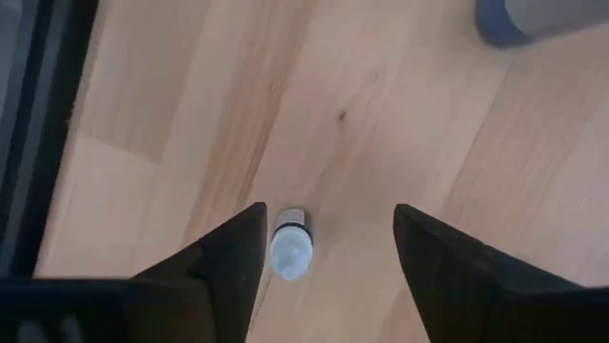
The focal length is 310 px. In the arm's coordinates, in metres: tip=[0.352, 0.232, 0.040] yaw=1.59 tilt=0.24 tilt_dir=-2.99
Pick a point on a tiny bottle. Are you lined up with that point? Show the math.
Tiny bottle: pixel (289, 250)
Where the gripper would land: (326, 196)
Error right in the picture ≈ -0.016 m
Error up in the picture ≈ -0.013 m
Picture right, in the arm's axes = (cos(yaw), sin(yaw)) = (cos(1.59), sin(1.59)) = (-0.019, 1.000)
Picture up, in the arm's axes = (-sin(yaw), cos(yaw)) = (-1.000, -0.019)
Move = error right × picture right + error up × picture up = -0.016 × (-0.019, 1.000) + (-0.013) × (-1.000, -0.019) = (0.013, -0.016) m
New position = tip + move = (0.352, 0.232) + (0.013, -0.016) = (0.365, 0.216) m
Distance to move = √(0.013² + (-0.016)²) = 0.021 m
Lined up (within 0.02 m)? 0.021 ≥ 0.02, so no
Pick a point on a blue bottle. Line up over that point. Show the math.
Blue bottle: pixel (543, 19)
Where the gripper would land: (326, 196)
Error right in the picture ≈ 0.076 m
Error up in the picture ≈ 0.074 m
Picture right, in the arm's axes = (cos(yaw), sin(yaw)) = (cos(1.59), sin(1.59)) = (-0.019, 1.000)
Picture up, in the arm's axes = (-sin(yaw), cos(yaw)) = (-1.000, -0.019)
Move = error right × picture right + error up × picture up = 0.076 × (-0.019, 1.000) + 0.074 × (-1.000, -0.019) = (-0.075, 0.075) m
New position = tip + move = (0.352, 0.232) + (-0.075, 0.075) = (0.277, 0.307) m
Distance to move = √((-0.075)² + 0.075²) = 0.106 m
Lined up already (within 0.02 m)? 0.106 ≥ 0.02, so no
